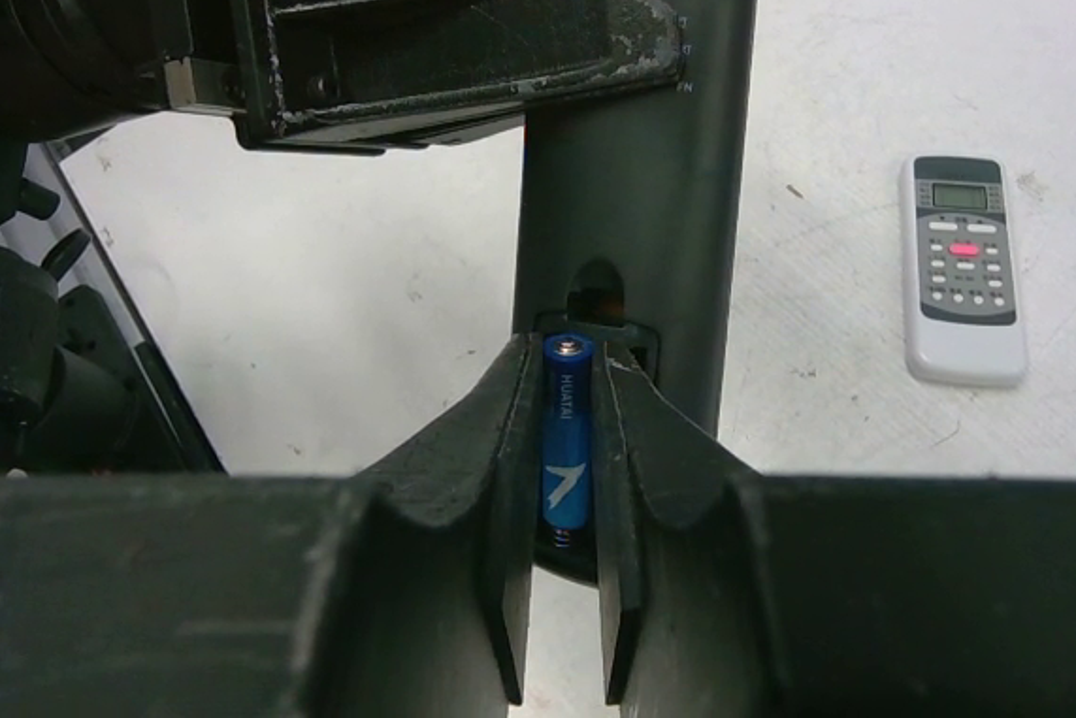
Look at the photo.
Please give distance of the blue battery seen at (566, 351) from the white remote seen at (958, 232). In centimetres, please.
31.8 cm.

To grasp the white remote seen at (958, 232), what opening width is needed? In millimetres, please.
52 mm.

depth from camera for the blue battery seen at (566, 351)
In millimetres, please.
142 mm.

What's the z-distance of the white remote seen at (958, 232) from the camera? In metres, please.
0.386 m.

